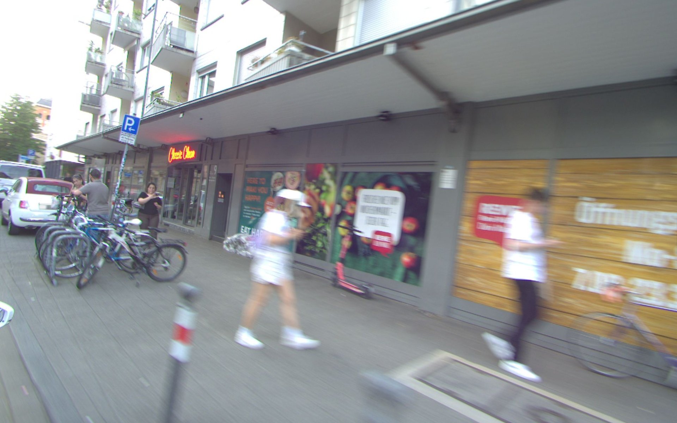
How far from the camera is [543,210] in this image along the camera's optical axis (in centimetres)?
368

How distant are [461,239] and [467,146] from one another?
1.45 m

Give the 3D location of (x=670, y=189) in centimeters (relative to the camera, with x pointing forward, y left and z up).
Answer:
(399, -379, 35)

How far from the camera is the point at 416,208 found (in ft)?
20.4

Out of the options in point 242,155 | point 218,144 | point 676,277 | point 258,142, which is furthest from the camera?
point 218,144

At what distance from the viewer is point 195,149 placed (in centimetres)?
1292

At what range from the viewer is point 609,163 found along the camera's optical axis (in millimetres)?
4377

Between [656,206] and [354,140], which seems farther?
[354,140]

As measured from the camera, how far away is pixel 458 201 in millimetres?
5597

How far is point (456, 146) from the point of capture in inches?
225

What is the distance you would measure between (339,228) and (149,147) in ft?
44.6

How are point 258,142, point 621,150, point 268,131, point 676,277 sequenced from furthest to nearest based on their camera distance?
point 258,142 → point 268,131 → point 621,150 → point 676,277

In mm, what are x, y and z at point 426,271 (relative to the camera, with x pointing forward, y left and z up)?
(5869, -1457, -821)

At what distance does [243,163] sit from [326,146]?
3.66 m

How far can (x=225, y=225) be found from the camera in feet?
39.8

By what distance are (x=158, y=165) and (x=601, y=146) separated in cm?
1653

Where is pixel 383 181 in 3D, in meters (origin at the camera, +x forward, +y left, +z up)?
(6.74, -0.83, 0.74)

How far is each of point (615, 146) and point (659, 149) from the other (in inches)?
16.5

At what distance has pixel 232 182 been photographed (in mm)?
12313

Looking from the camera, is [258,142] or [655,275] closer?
[655,275]

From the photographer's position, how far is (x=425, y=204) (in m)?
6.04

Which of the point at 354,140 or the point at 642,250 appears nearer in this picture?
the point at 642,250

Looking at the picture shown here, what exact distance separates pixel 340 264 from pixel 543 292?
370 cm
